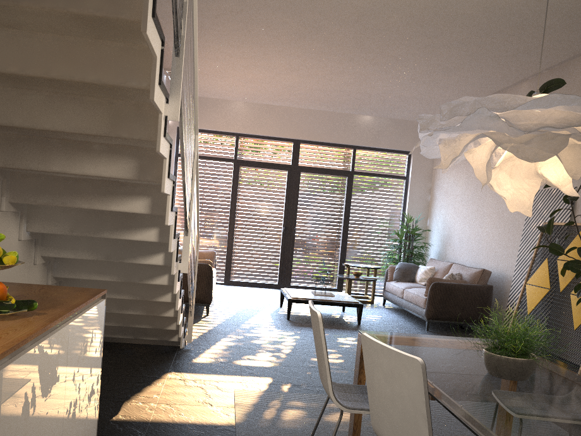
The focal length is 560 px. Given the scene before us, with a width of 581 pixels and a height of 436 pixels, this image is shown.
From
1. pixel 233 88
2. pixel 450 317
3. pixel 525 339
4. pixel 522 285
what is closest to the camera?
pixel 525 339

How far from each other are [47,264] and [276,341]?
9.50 feet

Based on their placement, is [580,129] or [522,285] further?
[522,285]

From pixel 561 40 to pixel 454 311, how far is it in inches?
141

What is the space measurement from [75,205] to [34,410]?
1.46 meters

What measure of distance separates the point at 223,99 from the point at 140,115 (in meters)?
8.25

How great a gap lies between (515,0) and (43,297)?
180 inches

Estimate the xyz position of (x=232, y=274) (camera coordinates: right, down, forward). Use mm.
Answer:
(-1124, 1101, 10824)

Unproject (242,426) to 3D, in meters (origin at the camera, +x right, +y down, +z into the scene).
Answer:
(-0.30, 1.33, 3.47)

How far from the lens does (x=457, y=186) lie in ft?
32.2

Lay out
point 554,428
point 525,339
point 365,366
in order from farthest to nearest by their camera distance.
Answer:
1. point 525,339
2. point 365,366
3. point 554,428

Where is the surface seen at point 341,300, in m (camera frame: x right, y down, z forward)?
(0.71, 1.14, 7.70)

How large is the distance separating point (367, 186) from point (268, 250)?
2.33m

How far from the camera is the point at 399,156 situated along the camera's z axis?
11.2 metres

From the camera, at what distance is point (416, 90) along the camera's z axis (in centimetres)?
839

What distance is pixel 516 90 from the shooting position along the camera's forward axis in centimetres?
811

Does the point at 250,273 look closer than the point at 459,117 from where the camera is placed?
No

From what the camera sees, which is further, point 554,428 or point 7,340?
point 554,428

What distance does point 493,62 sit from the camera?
6773 millimetres

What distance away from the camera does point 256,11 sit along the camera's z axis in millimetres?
5844

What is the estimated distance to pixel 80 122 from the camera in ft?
8.36

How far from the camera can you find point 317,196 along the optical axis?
11.0 meters

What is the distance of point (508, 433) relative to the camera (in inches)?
69.6
